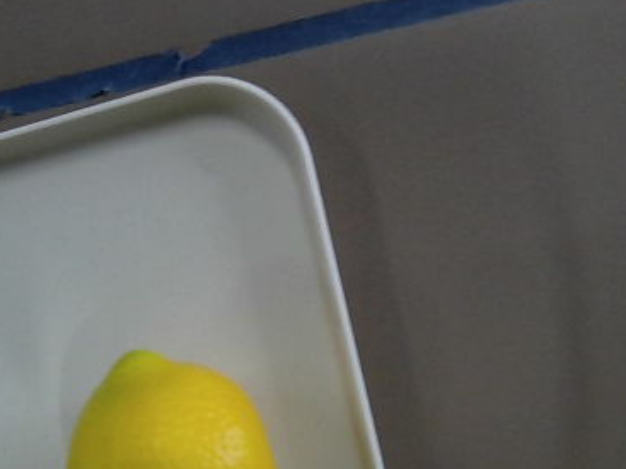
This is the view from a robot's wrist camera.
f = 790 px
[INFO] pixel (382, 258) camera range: 265 millimeters
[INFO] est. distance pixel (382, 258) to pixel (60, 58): 132 millimeters
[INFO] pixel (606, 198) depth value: 262 millimeters
